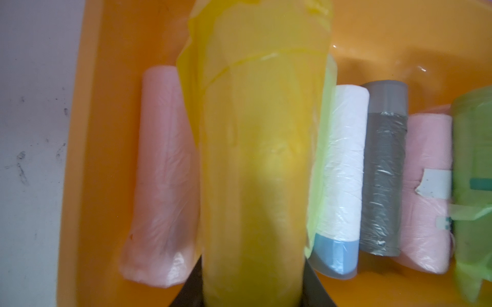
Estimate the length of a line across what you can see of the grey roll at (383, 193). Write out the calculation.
True size ≈ 14.3 cm
Edges: (382, 255), (385, 80)
Size in the image = √((385 − 382)² + (255 − 80)²) = 175 px
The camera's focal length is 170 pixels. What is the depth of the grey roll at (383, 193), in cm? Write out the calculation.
Distance from the camera = focal length × true size / size in the image = 170 × 14.3 / 175 = 13.9 cm
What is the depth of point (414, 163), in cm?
15.7
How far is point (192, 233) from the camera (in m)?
0.109
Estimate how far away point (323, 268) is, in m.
0.138
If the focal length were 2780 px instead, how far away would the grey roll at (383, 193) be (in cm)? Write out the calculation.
Distance from the camera = focal length × true size / size in the image = 2780 × 14.3 / 175 = 227.2 cm
